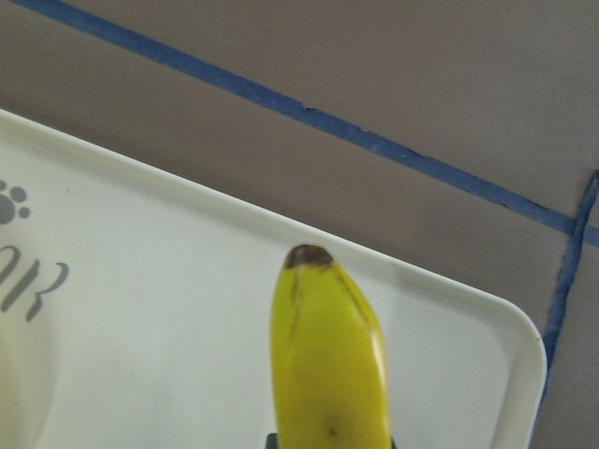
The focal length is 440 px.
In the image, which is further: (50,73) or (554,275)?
(554,275)

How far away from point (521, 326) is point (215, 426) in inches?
6.26

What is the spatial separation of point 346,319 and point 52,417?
15.4cm

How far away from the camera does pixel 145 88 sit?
0.21 metres

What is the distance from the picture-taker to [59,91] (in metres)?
0.20

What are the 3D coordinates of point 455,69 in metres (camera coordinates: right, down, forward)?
(0.085, -0.086, 0.238)

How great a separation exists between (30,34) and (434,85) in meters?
0.20

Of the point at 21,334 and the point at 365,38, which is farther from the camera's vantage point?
the point at 365,38

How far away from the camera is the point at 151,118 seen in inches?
8.28

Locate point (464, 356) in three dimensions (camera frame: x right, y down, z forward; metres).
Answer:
(0.084, 0.066, 0.222)

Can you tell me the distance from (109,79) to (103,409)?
0.15 m

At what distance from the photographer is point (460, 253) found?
230 mm

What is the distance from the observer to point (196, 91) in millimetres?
215

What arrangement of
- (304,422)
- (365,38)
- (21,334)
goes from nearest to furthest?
(304,422), (21,334), (365,38)

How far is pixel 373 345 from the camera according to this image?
11.9cm

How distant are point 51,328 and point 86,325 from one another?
0.049 ft

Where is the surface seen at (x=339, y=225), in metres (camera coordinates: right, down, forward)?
(0.020, -0.001, 0.221)

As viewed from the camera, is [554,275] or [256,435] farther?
[554,275]

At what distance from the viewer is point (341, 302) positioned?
0.393 ft

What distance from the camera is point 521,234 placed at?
23.7 centimetres

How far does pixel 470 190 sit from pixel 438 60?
0.07m

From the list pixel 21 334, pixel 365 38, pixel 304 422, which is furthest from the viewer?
pixel 365 38

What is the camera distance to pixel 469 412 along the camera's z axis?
220 millimetres
